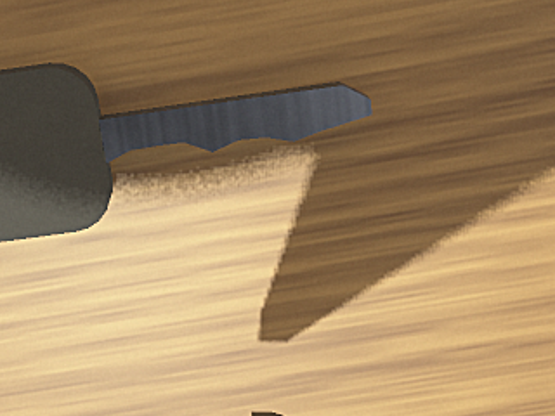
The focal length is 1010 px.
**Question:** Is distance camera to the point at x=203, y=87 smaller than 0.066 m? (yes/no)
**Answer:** no

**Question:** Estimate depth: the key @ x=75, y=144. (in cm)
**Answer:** 11.5 cm

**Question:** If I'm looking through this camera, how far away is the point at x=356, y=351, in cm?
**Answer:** 13.0 cm

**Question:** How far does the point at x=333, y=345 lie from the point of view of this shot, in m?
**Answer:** 0.129 m

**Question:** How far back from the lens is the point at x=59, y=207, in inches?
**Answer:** 4.6 in

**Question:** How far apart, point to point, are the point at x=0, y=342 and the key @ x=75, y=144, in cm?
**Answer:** 2.9 cm

